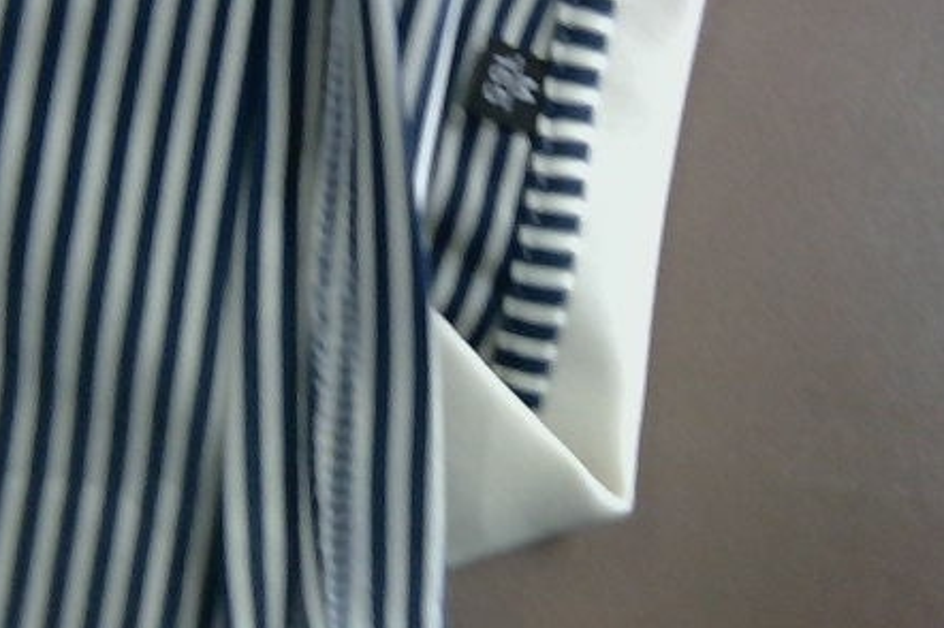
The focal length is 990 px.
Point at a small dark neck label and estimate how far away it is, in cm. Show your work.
Position in the image: (502, 90)
Endpoints: (497, 122), (521, 49)
Apparent size = √((521 - 497)² + (122 - 49)²) = 77 px
Real size ≈ 1.4 cm
Depth = focal length × real size / apparent size = 990 × 1.4 / 77 = 18.0 cm
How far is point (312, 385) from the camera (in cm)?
16.4
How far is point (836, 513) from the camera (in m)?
0.21
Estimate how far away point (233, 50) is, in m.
0.16
